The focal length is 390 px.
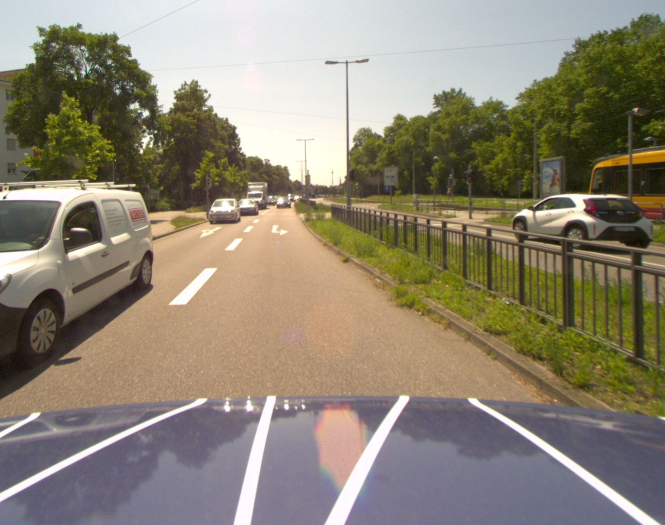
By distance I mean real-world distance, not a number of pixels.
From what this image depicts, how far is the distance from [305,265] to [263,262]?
3.86 feet

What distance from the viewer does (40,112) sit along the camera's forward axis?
22.9 m

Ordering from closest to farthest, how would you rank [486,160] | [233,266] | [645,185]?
[233,266], [645,185], [486,160]

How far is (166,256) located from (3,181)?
131ft

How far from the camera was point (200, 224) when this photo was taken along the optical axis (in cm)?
2216

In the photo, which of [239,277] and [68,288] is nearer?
[68,288]

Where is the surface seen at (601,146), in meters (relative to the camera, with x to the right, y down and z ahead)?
(34.87, -15.89, 56.88)

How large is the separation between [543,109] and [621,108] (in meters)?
12.2

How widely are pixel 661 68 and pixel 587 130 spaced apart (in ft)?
31.5

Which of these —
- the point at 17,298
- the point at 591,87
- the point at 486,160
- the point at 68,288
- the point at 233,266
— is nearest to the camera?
the point at 17,298

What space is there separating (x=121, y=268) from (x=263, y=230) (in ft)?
42.4

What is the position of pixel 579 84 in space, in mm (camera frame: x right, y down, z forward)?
(33723, -25065, 57790)

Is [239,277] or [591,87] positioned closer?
[239,277]

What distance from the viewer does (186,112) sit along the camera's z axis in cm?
4449

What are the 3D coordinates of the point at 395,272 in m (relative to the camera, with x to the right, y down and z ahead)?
(1.05, 0.14, 7.58)

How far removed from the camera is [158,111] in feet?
80.8

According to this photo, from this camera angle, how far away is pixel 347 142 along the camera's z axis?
20635 mm

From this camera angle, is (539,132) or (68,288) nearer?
(68,288)

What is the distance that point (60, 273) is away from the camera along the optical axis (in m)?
3.87

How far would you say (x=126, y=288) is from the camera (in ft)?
18.8

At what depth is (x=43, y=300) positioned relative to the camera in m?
3.52

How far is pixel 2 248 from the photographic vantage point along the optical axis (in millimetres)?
4520

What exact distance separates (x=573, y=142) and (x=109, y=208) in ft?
241
